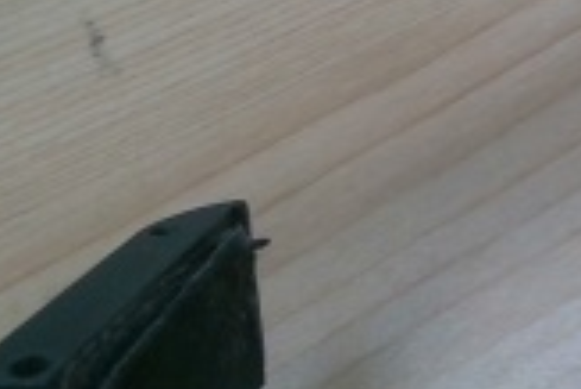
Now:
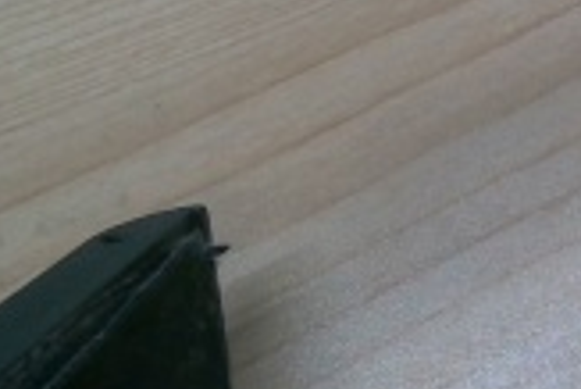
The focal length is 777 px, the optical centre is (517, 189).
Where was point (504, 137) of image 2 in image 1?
[434, 195]
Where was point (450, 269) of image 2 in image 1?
[391, 311]
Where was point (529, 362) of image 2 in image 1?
[457, 385]
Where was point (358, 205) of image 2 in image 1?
[313, 261]
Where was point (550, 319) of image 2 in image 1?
[474, 348]
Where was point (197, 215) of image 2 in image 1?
on the gripper
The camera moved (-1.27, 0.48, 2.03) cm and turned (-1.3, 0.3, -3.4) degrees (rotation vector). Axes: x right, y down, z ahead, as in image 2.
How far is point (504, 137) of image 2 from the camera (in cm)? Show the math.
In image 1: (434, 195)
Lens distortion: small
Without the rotation = (434, 195) rotated by (1.3, -0.3, 3.4) degrees = (430, 172)
Disparity in x = 430 − 504 = -74 px
Pixels from centre = 430 − 517 = -87 px
Depth = (focal length × move right − pixels from centre × move ahead) / disparity = (777 × (-1.27) − (-87) × 2.03) / (-74) = (-986.79 − (-176.61)) / (-74) = -810.18 / (-74) = 10.9 cm
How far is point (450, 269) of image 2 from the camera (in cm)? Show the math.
In image 1: (391, 311)
Lens distortion: small
Without the rotation = (391, 311) rotated by (1.3, -0.3, 3.4) degrees = (381, 285)
Disparity in x = 381 − 450 = -69 px
Pixels from centre = 381 − 517 = -136 px
Depth = (focal length × move right − pixels from centre × move ahead) / disparity = (777 × (-1.27) − (-136) × 2.03) / (-69) = (-986.79 − (-276.08)) / (-69) = -710.71 / (-69) = 10.3 cm
